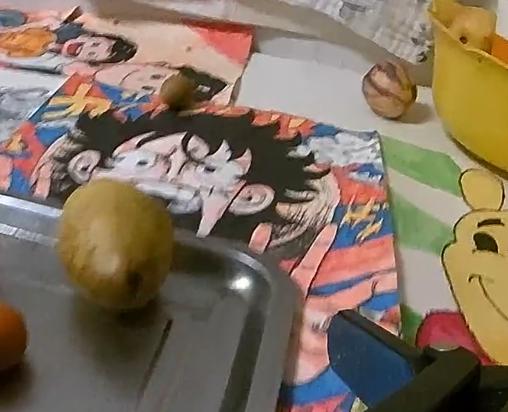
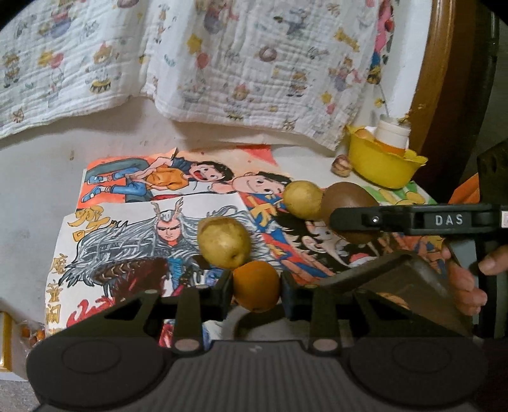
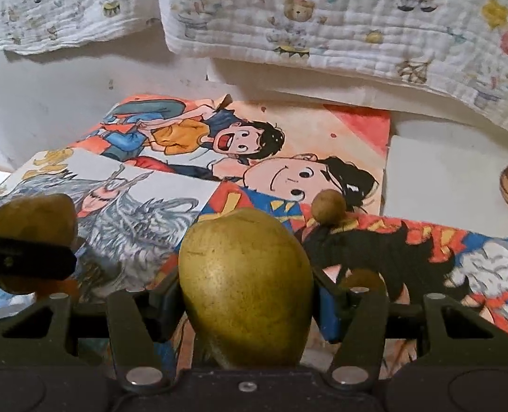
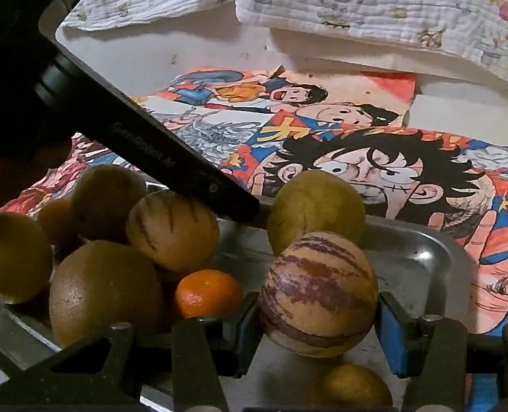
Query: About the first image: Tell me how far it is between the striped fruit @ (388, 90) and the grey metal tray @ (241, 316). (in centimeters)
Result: about 27.5 centimeters
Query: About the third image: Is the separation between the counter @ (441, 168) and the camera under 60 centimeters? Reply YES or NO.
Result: YES
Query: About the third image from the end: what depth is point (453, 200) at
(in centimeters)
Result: about 59.6 centimeters
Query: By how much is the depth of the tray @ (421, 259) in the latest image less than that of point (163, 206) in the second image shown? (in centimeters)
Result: 8.3 centimeters
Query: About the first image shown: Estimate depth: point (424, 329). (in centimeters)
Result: about 26.0 centimeters
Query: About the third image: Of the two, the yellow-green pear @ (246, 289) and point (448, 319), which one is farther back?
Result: the yellow-green pear @ (246, 289)
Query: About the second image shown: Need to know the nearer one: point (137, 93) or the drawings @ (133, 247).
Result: the drawings @ (133, 247)
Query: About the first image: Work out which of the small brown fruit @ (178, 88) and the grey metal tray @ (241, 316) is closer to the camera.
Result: the grey metal tray
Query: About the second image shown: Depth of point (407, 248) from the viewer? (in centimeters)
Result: about 32.0 centimeters
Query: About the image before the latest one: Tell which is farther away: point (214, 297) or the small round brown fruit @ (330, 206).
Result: the small round brown fruit @ (330, 206)
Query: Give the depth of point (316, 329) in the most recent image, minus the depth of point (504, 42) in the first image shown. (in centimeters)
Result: -27.6 centimeters
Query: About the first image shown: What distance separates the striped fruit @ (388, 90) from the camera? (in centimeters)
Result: about 45.0 centimeters
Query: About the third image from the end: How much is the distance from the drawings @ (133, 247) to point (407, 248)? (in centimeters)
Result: about 38.5 centimeters
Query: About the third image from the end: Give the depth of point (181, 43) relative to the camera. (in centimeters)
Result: about 24.8 centimeters
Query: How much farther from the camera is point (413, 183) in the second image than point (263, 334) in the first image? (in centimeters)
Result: 31.5 centimeters
